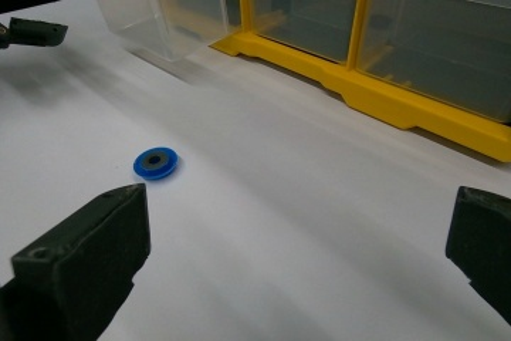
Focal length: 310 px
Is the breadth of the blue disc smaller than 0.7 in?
no
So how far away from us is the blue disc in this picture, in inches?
8.1 in
